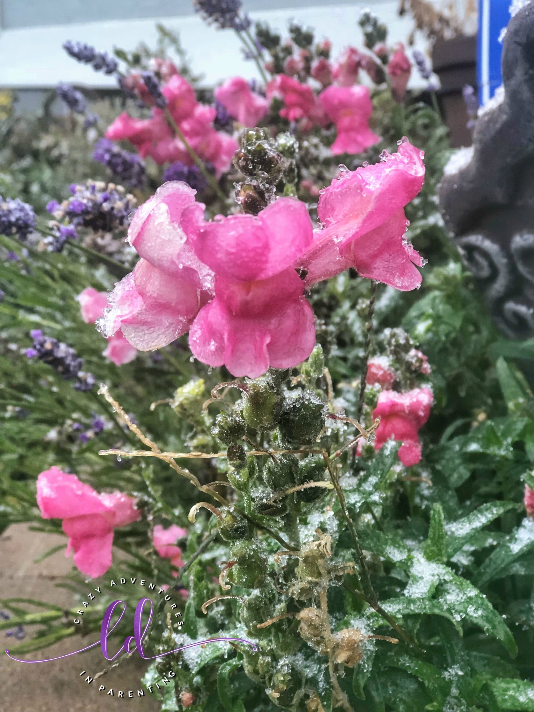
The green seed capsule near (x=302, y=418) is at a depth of 15 centimetres.
